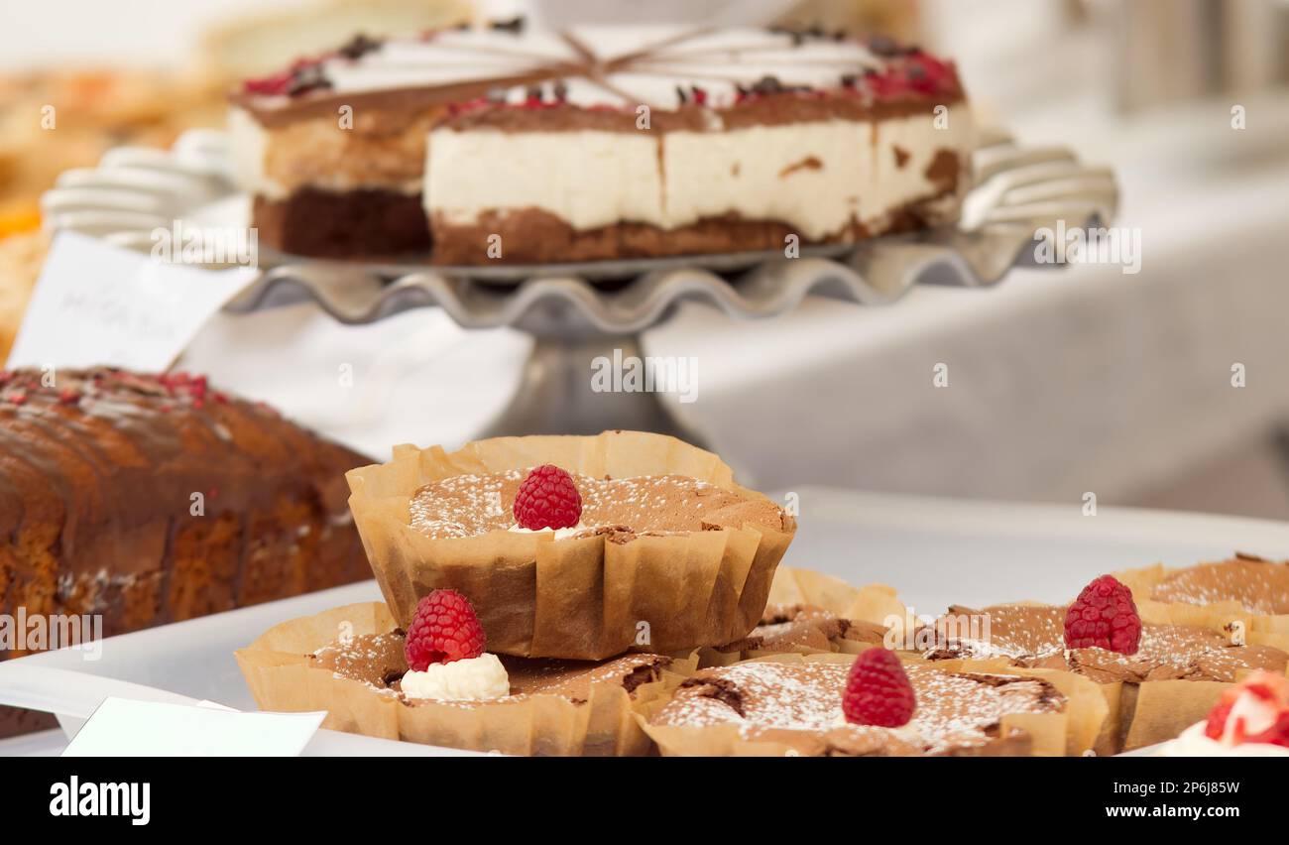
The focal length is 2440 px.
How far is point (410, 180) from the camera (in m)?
0.894
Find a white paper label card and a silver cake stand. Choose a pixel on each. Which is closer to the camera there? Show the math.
White paper label card: at (189, 730), depth ≈ 53.0 cm
Silver cake stand: at (600, 286), depth ≈ 82.9 cm
Depths: 53.0 < 82.9
Answer: white paper label card
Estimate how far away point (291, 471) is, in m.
0.749
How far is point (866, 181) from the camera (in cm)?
85.0
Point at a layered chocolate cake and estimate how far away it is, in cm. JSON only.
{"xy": [602, 145], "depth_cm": 81.5}
